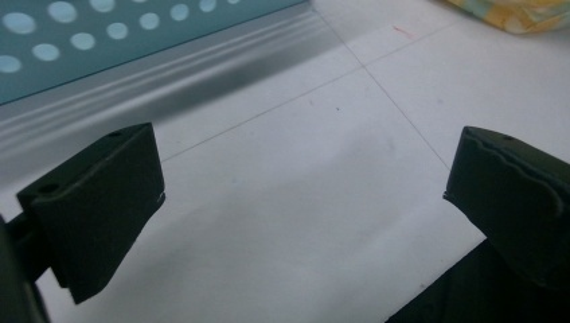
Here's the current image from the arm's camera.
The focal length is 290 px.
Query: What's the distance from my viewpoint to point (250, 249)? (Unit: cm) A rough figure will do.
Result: approx. 12 centimetres
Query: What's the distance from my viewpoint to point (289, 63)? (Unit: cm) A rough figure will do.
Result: approx. 17 centimetres
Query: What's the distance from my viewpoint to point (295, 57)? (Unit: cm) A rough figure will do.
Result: approx. 17 centimetres
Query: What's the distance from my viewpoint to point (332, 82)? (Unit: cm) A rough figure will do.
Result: approx. 16 centimetres
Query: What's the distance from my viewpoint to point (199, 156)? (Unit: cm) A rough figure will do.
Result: approx. 14 centimetres
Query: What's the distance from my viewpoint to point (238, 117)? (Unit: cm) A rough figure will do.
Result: approx. 15 centimetres
